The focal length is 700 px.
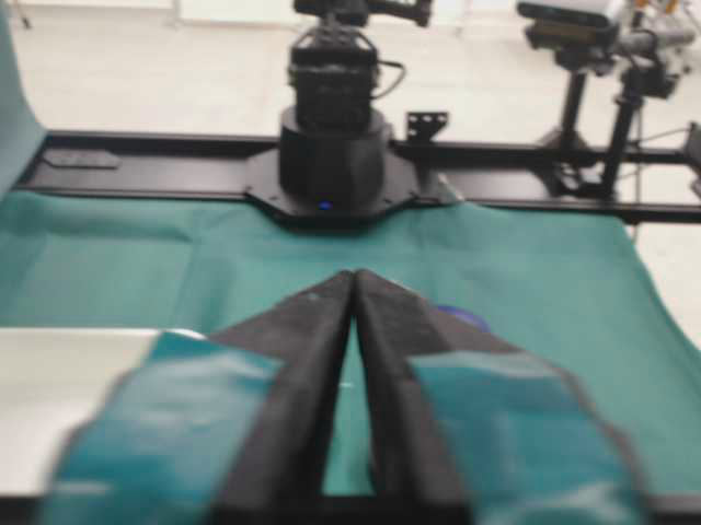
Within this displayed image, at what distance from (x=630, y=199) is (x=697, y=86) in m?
2.858

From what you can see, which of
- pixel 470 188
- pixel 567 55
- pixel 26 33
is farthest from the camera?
pixel 26 33

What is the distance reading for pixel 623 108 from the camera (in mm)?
820

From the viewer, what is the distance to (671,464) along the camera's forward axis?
50.1 centimetres

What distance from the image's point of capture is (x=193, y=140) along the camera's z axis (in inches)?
37.04

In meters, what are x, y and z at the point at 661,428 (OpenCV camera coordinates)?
(0.248, 0.131, 0.533)

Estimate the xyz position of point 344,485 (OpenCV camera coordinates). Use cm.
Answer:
(0.4, 15.3, 46.7)

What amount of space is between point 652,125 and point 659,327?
98.31 inches

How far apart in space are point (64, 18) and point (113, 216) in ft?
12.439

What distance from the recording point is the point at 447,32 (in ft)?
12.890

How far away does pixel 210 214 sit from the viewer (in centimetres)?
78.1

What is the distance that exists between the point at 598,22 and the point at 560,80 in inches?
113.39

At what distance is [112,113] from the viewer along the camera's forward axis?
9.343ft

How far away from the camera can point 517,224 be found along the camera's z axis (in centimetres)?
78.2

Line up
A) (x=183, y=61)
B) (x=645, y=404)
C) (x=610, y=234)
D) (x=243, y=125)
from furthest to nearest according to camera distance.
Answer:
1. (x=183, y=61)
2. (x=243, y=125)
3. (x=610, y=234)
4. (x=645, y=404)

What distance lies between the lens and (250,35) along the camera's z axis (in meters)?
3.838

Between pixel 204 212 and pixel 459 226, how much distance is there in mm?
285

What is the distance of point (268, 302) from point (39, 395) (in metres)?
0.210

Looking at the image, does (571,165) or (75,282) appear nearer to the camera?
(75,282)

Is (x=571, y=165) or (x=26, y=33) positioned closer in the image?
(x=571, y=165)

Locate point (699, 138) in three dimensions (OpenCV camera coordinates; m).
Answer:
(0.450, -0.149, 0.865)

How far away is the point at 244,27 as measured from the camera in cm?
396.8

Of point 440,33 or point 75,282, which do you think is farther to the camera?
point 440,33
